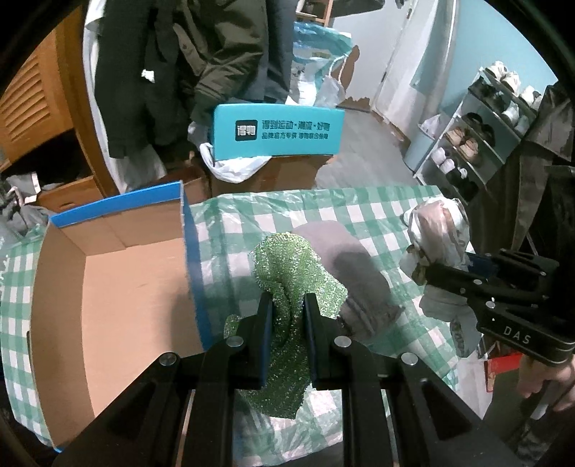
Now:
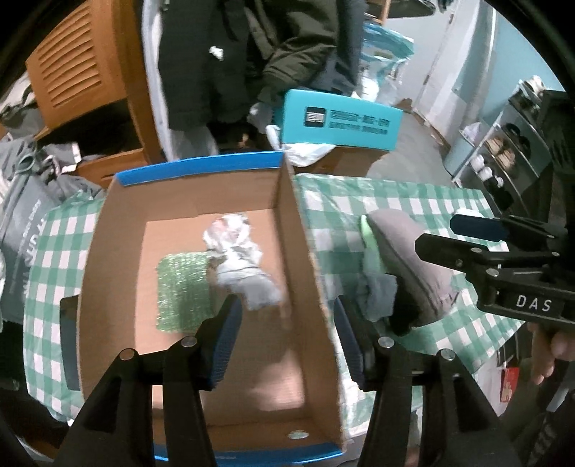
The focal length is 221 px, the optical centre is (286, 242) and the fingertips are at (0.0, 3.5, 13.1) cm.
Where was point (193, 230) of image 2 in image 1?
[123, 262]
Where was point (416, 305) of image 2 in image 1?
[347, 326]
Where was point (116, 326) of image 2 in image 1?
[66, 357]
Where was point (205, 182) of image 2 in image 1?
[122, 218]
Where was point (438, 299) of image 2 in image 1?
[372, 319]
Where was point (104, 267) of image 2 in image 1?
[48, 305]
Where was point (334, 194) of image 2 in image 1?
[256, 213]
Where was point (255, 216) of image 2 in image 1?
[172, 244]
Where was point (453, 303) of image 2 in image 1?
[391, 322]
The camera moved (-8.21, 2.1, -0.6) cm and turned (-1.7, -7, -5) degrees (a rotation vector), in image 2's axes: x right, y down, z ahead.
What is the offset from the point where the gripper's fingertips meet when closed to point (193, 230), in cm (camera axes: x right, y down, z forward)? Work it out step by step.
Same point in image 1: (123, 262)
Lens distortion: too large to triangulate
Depth ≈ 30.8 cm
Right of the camera ≈ -13.9 cm
Down from the camera ≈ -1.7 cm
Offset = (right, down, depth) - fingertips = (-13.9, -1.7, 30.8) - (0.0, 3.5, 13.1) = (-13.9, -5.2, 17.7) cm
Would closing now pinch that exact spot? no
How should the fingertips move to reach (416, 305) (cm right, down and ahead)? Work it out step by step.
Same point in image 1: (347, 326)
Lens distortion: too large to triangulate
Depth ≈ 26.2 cm
Right of the camera ≈ 18.3 cm
Down from the camera ≈ 8.9 cm
Offset = (right, down, depth) - fingertips = (18.3, 8.9, 26.2) - (0.0, 3.5, 13.1) = (18.3, 5.4, 13.1) cm
Would closing now pinch that exact spot? no
